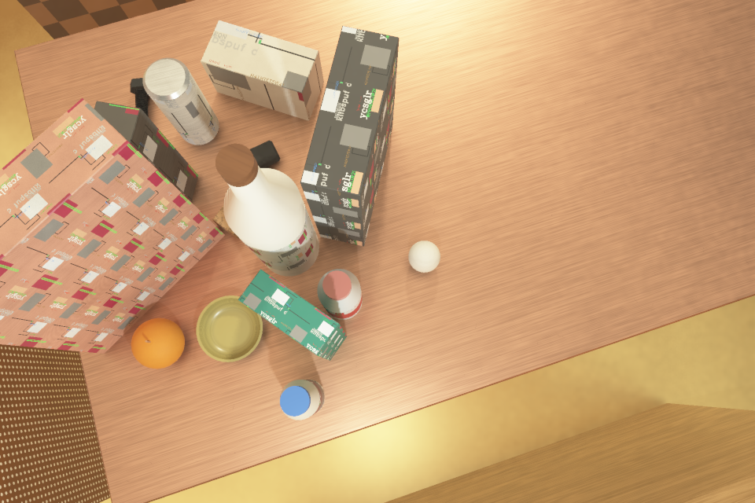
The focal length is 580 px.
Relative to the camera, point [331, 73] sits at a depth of 56.3 centimeters.
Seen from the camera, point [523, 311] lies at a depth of 72.7 centimeters.
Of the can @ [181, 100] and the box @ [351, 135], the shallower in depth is the box.
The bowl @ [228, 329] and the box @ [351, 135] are 31.1 centimeters apart.
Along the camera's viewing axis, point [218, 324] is 71.7 centimeters out.
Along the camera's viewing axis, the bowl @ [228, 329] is 71.6 centimeters out.
